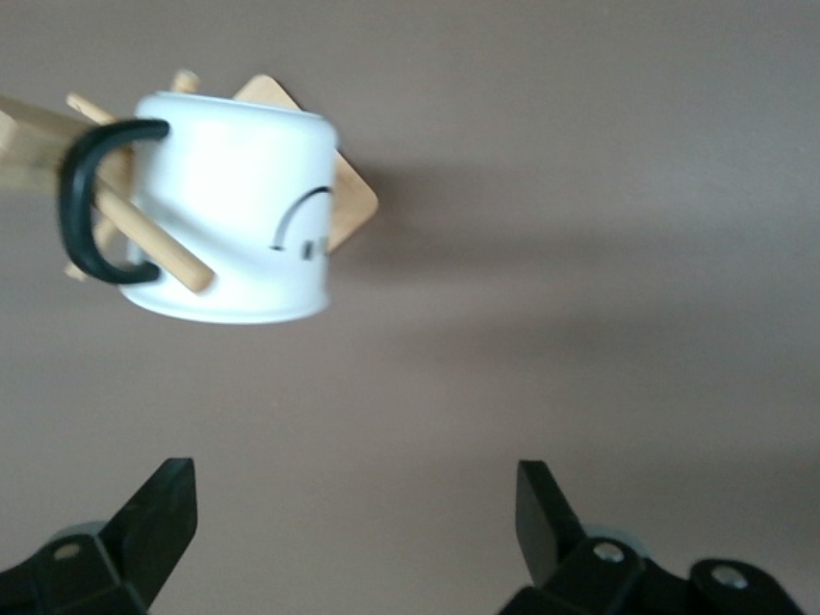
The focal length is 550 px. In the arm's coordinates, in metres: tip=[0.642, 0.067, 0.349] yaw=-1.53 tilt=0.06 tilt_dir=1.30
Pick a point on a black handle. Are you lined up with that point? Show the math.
Black handle: pixel (82, 161)
Where the gripper would land: (402, 322)
Gap right in the image ~ -0.101 m
Gap up in the image ~ 0.105 m
Image right, in the arm's axes = (cos(yaw), sin(yaw)) = (cos(-1.53), sin(-1.53)) = (0.041, -0.999)
Image up, in the arm's axes = (-sin(yaw), cos(yaw)) = (0.999, 0.041)
Move = gap right * image right + gap up * image up = -0.101 * (0.041, -0.999) + 0.105 * (0.999, 0.041) = (0.101, 0.105) m
New position = tip + move = (0.642, 0.067) + (0.101, 0.105) = (0.743, 0.172) m
Distance to move = sqrt(0.101**2 + 0.105**2) = 0.146 m
Lined up (within 0.02 m)? 0.146 >= 0.02, so no
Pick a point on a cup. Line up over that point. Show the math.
Cup: pixel (232, 175)
Where the gripper would land: (402, 322)
Gap right in the image ~ -0.055 m
Gap up in the image ~ 0.102 m
Image right, in the arm's axes = (cos(yaw), sin(yaw)) = (cos(-1.53), sin(-1.53)) = (0.041, -0.999)
Image up, in the arm's axes = (-sin(yaw), cos(yaw)) = (0.999, 0.041)
Move = gap right * image right + gap up * image up = -0.055 * (0.041, -0.999) + 0.102 * (0.999, 0.041) = (0.100, 0.059) m
New position = tip + move = (0.642, 0.067) + (0.100, 0.059) = (0.742, 0.126) m
Distance to move = sqrt(0.100**2 + 0.059**2) = 0.116 m
Lined up before moving (within 0.02 m)? 0.116 >= 0.02, so no
